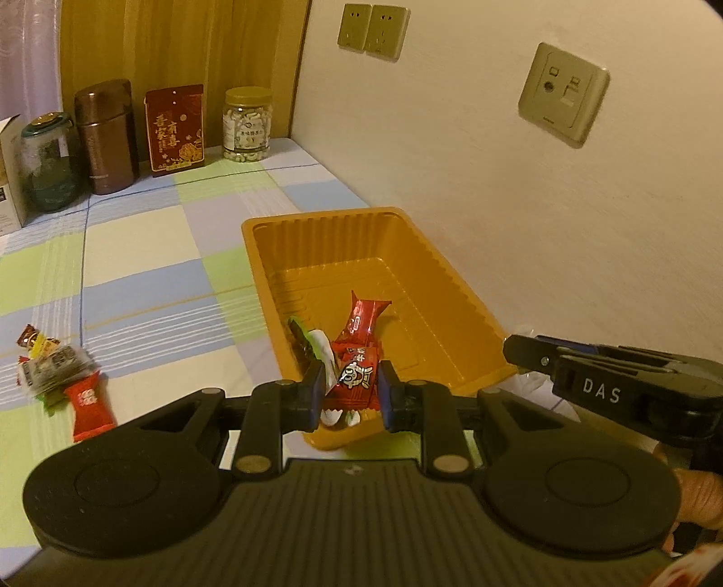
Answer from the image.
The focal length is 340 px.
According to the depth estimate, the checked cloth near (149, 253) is 40.2 cm from the camera.
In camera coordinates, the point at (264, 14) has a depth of 50.3 cm.
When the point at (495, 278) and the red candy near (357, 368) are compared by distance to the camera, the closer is the red candy near (357, 368).
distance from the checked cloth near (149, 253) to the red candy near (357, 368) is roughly 38.3 cm
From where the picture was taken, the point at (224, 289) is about 38.4 cm away.
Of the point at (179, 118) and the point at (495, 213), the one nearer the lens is the point at (495, 213).
